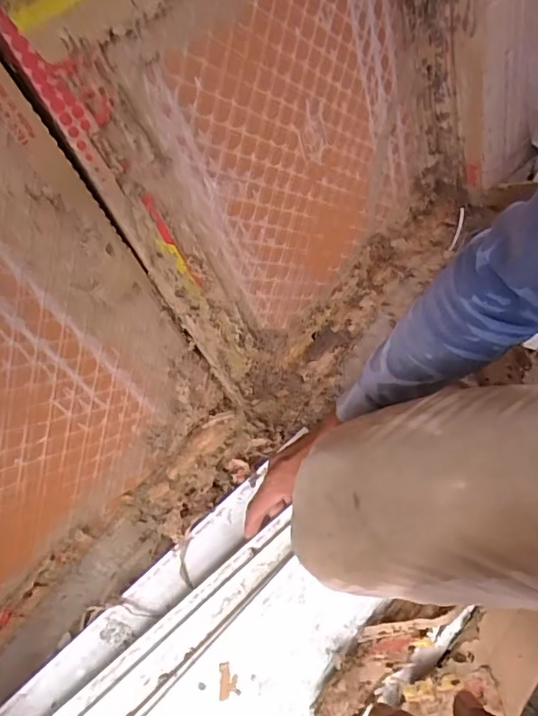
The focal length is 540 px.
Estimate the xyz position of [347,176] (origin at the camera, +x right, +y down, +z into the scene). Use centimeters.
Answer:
(10.9, -24.5, 71.8)

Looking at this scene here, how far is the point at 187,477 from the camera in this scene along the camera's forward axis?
715 mm

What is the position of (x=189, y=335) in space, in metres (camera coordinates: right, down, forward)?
(-0.088, -0.026, 0.646)

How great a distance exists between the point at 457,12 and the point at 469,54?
53mm

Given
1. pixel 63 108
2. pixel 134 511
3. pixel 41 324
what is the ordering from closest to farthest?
pixel 63 108 < pixel 41 324 < pixel 134 511

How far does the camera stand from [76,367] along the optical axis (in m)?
0.56

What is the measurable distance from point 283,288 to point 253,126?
8.23 inches

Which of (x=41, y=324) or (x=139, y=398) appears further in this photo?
(x=139, y=398)

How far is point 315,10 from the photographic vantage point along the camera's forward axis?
0.57 metres

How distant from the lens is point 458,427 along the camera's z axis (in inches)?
14.96

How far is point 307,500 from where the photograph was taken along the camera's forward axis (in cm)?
39.5

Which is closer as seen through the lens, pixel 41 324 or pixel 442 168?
pixel 41 324

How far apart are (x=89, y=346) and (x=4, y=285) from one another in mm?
108

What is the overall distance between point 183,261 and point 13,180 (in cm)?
17.7

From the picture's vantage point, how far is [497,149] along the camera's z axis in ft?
2.67

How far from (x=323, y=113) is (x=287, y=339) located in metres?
0.29

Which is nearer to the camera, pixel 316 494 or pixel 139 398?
pixel 316 494

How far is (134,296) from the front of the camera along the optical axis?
22.23 inches

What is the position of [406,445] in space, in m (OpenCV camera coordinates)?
(0.102, 0.064, 0.381)

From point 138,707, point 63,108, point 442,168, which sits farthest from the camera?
point 442,168

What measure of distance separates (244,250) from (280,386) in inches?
8.86

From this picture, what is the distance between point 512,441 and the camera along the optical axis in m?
0.36

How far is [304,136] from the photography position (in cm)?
63.2
